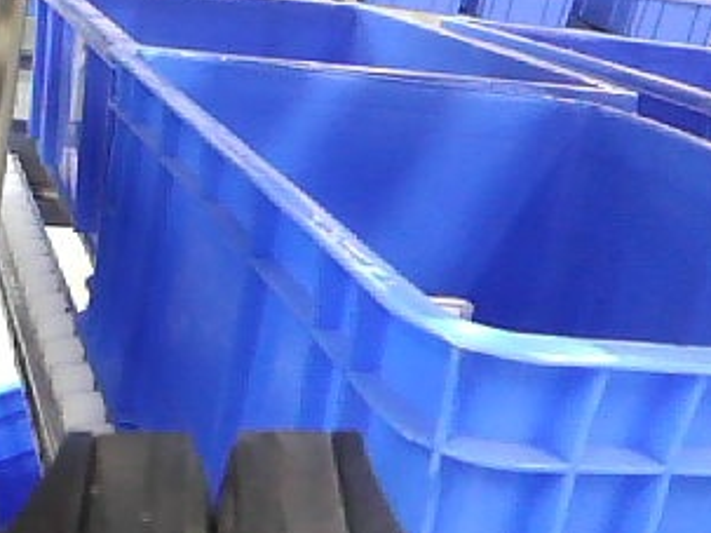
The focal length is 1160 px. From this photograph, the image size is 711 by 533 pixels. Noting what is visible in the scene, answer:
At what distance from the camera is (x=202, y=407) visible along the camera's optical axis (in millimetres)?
441

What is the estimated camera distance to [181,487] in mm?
102

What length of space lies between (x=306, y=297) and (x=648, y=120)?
1.368 feet

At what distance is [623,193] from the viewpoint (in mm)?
708

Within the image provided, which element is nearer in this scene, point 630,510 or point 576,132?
point 630,510

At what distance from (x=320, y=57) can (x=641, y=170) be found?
37.9 cm

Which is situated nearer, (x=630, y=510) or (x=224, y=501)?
(x=224, y=501)

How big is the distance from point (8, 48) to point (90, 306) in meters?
0.401

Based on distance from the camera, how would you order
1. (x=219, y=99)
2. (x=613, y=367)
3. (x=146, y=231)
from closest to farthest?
(x=613, y=367)
(x=146, y=231)
(x=219, y=99)

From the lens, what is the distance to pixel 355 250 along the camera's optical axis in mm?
313

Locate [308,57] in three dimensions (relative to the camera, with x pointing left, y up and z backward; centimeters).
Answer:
(4.0, 18.0, -99.5)

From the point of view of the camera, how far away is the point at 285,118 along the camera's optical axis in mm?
670

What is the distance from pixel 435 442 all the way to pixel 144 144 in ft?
0.923

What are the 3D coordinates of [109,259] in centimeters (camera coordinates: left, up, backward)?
(12.6, 0.3, -58.4)

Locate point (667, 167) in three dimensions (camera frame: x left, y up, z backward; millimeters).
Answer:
(-171, 56, -673)

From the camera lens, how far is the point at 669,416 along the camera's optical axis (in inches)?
11.23

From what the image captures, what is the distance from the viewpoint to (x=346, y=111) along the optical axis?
0.691 m

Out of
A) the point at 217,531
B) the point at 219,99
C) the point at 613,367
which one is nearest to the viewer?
the point at 217,531

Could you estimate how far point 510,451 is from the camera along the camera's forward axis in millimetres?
279

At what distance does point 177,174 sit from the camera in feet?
1.542

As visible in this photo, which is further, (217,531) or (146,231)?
(146,231)

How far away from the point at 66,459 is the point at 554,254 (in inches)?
26.34

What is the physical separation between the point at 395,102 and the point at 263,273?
357 mm
